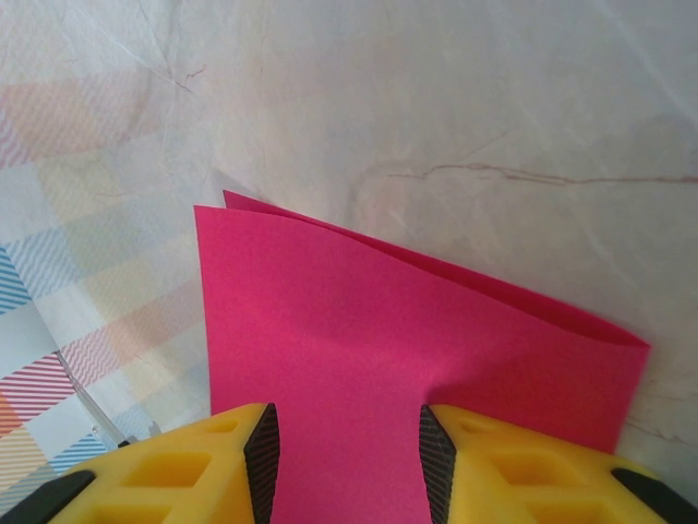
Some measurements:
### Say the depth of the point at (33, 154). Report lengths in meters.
0.220 m

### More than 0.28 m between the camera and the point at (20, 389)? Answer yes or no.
yes

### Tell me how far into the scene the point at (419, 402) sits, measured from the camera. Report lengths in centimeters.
9.0 cm

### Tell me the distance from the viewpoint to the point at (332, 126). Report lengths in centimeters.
7.5 cm

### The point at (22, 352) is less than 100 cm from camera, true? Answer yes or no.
yes

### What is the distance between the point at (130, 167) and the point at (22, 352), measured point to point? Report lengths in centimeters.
59.4 cm

